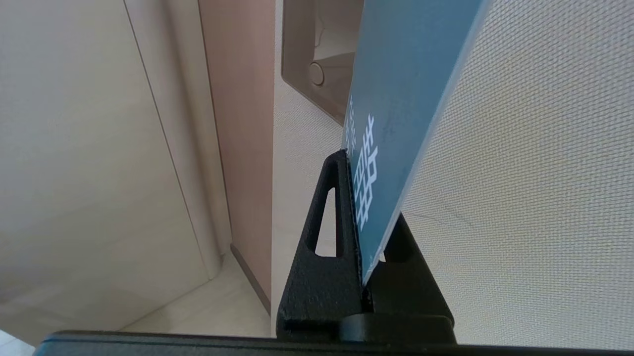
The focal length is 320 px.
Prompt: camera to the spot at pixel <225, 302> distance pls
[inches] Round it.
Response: 38 inches

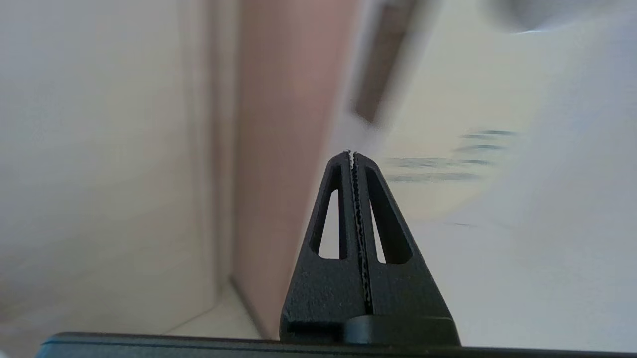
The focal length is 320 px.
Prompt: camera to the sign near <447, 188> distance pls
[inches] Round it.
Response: 10 inches

